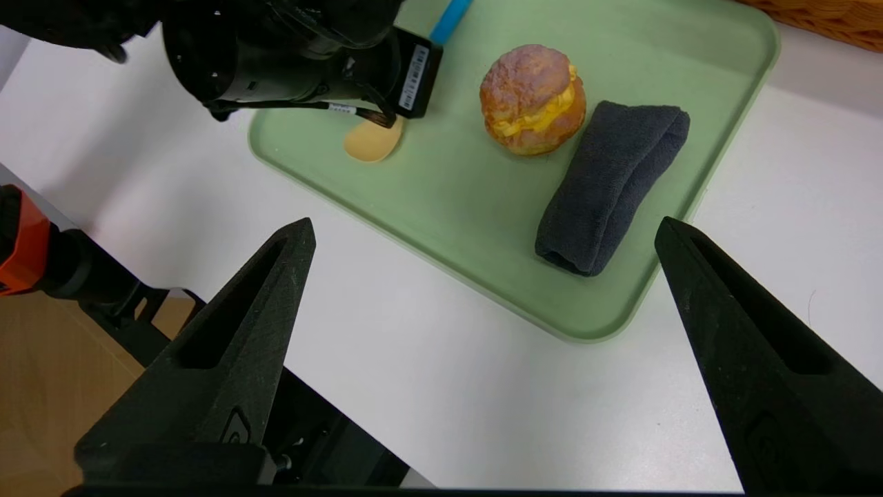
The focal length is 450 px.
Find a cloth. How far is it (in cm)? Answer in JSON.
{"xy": [632, 139], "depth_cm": 28.7}
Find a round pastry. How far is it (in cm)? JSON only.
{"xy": [532, 94], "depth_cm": 30.4}
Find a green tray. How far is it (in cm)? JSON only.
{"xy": [455, 195], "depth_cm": 36.5}
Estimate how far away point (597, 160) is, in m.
0.294
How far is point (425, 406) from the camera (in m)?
0.342
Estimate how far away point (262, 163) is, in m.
0.427
